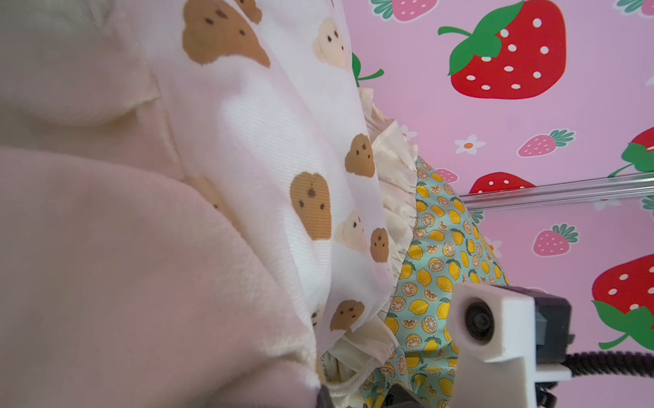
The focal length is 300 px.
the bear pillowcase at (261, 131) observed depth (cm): 15.4
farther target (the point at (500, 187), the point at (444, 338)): point at (500, 187)
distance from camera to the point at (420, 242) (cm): 43.0
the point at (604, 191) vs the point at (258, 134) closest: point at (258, 134)
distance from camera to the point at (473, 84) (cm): 57.5
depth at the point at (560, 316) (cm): 11.6
